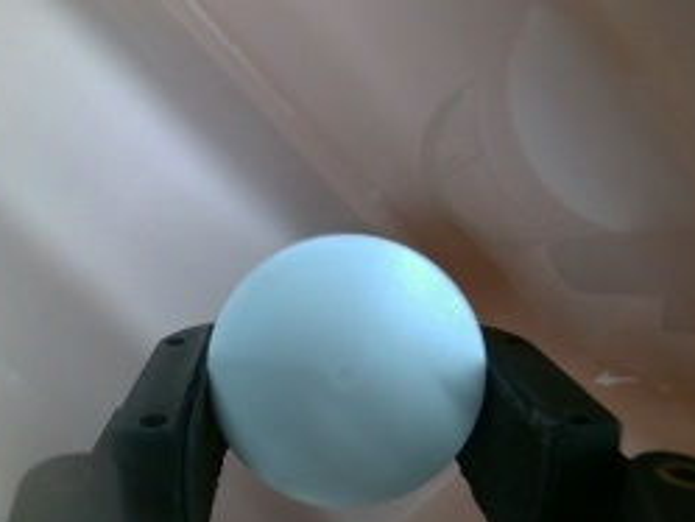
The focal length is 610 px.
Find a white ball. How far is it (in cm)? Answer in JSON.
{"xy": [347, 350], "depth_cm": 8.3}
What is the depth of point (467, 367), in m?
0.08
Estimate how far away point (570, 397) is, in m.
0.08
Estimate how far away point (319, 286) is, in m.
0.08
